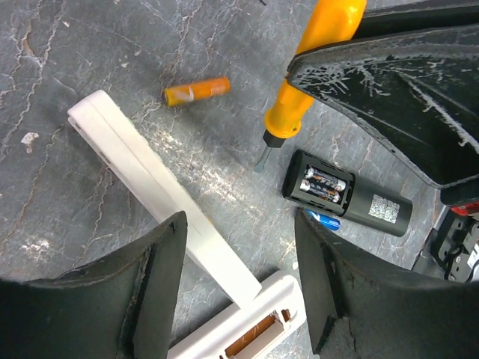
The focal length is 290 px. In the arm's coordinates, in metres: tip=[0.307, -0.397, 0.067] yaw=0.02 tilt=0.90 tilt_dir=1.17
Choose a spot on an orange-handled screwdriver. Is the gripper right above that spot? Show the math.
Orange-handled screwdriver: pixel (334, 20)
Going straight down, the gripper lands at: (202, 203)
Gap right in the image ≈ 0.003 m
Gap up in the image ≈ 0.073 m
Image right, in the arm's axes = (cos(yaw), sin(yaw)) = (cos(0.02), sin(0.02)) = (1.000, 0.020)
Image up, in the arm's axes = (-sin(yaw), cos(yaw)) = (-0.020, 1.000)
Move = gap right × image right + gap up × image up = 0.003 × (1.000, 0.020) + 0.073 × (-0.020, 1.000) = (0.002, 0.073) m
New position = tip + move = (0.307, -0.397) + (0.002, 0.073) = (0.309, -0.324) m
Length of the move = √(0.002² + 0.073²) = 0.073 m
Lined up (within 0.02 m)? 0.073 ≥ 0.02, so no
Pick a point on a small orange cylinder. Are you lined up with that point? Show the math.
Small orange cylinder: pixel (177, 95)
Going straight down, the gripper lands at: (202, 203)
Gap right in the image ≈ -0.018 m
Gap up in the image ≈ 0.069 m
Image right, in the arm's axes = (cos(yaw), sin(yaw)) = (cos(0.02), sin(0.02)) = (1.000, 0.020)
Image up, in the arm's axes = (-sin(yaw), cos(yaw)) = (-0.020, 1.000)
Move = gap right × image right + gap up × image up = -0.018 × (1.000, 0.020) + 0.069 × (-0.020, 1.000) = (-0.019, 0.069) m
New position = tip + move = (0.307, -0.397) + (-0.019, 0.069) = (0.288, -0.328) m
Length of the move = √((-0.019)² + 0.069²) = 0.072 m
Lined up (within 0.02 m)? 0.072 ≥ 0.02, so no
